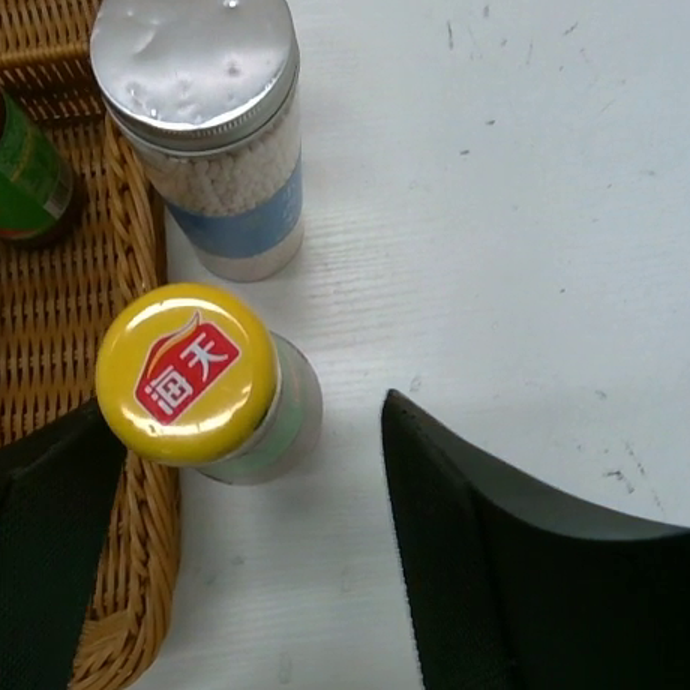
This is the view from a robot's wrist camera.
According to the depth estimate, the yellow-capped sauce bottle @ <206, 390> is 10.1 cm from the camera.
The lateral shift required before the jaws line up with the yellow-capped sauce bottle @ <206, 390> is 0.6 cm left.
